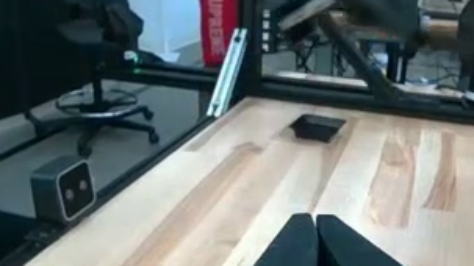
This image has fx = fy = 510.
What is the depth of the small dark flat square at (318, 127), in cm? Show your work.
Physical size ≈ 6.3 cm
Edges: (291, 124), (338, 130)
Size in pixels = √((338 − 291)² + (130 − 124)²) = 47 px
Distance from the camera = focal length × physical size / size in pixels = 510 × 6.3 / 47 = 68.4 cm
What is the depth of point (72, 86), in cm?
359.4
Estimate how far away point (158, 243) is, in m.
0.419
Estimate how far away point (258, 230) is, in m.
0.444
